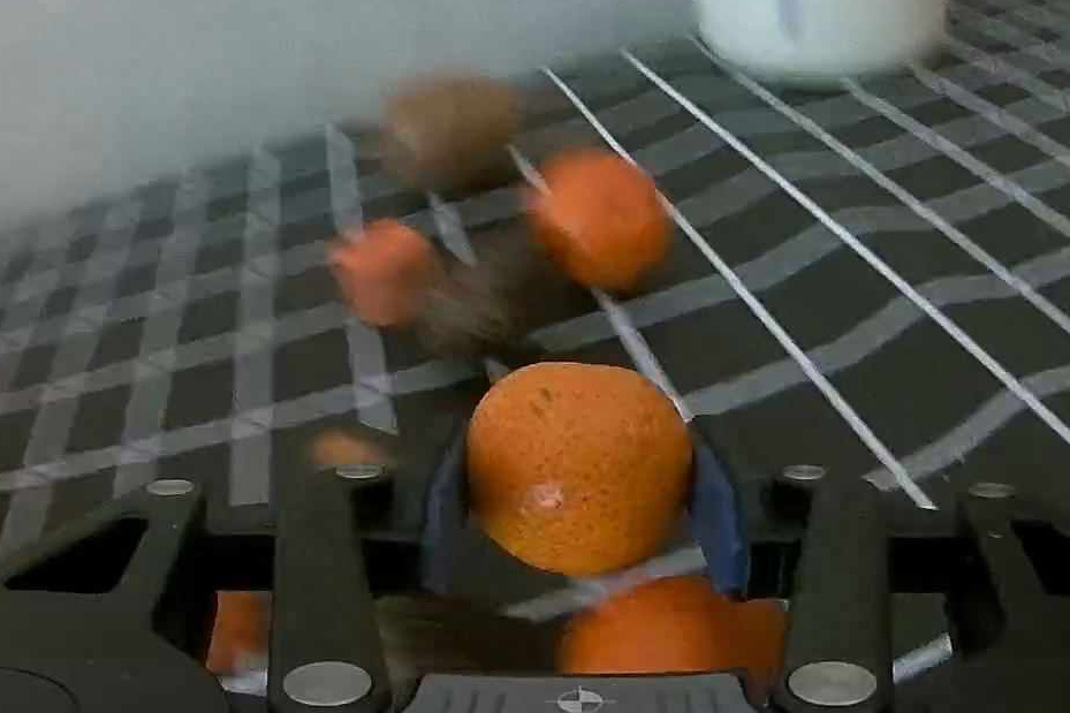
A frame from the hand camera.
Q: If the orange chunk and the mandarin at x=579, y=464 swapped places, would the orange chunk end up closer to the camera than it is now?
A: yes
Q: If the items were listed from top to bottom as they appear in the image, would the kiwi come after the mandarin at x=579, y=464?
A: no
Q: Camera's view: is leftward or rightward the way to push the orange chunk so it ends up touching the mandarin at x=579, y=464?
A: rightward
Q: If you moved straight from the lens to each object at the same pace, which trip, to the dark brown fruit at x=485, y=305 or the mandarin at x=579, y=464, would be slower?
A: the dark brown fruit
Q: To slide the orange chunk away from the mandarin at x=579, y=464, which way should I push it, left or right, from the camera's view?
A: left
